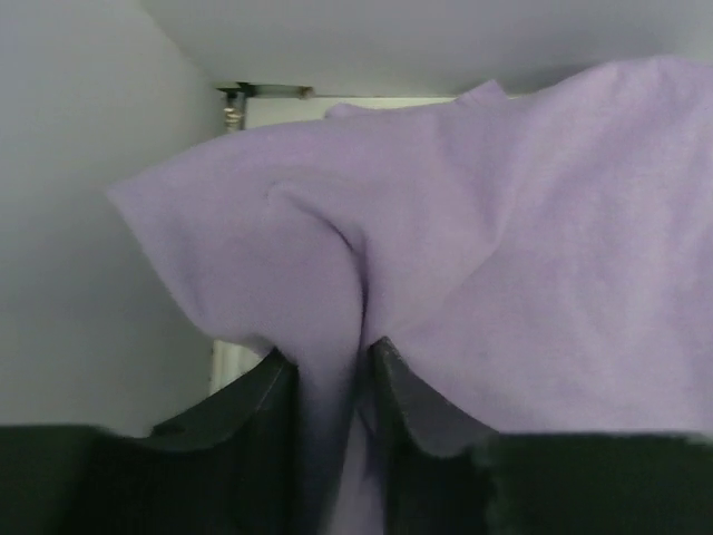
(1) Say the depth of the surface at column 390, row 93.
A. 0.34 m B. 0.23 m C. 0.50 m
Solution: B
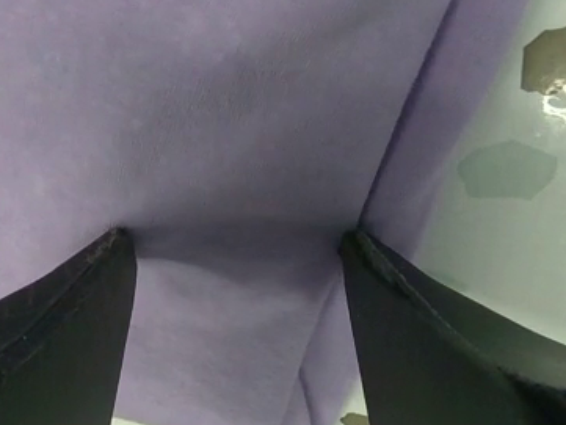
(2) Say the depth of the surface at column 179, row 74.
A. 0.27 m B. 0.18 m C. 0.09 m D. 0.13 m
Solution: D
